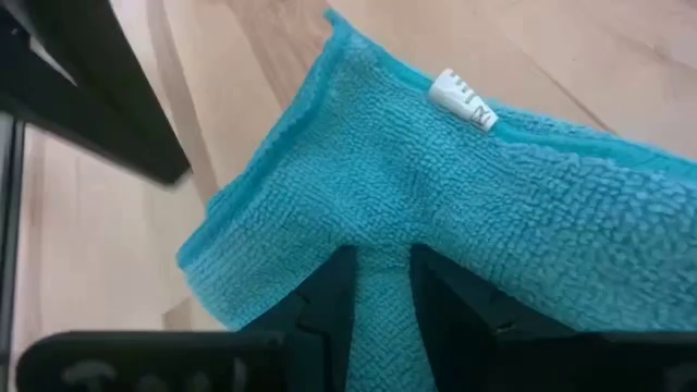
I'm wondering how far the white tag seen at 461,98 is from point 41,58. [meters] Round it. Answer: 0.11 m
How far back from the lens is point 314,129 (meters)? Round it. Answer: 0.14 m
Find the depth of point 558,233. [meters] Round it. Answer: 0.10 m
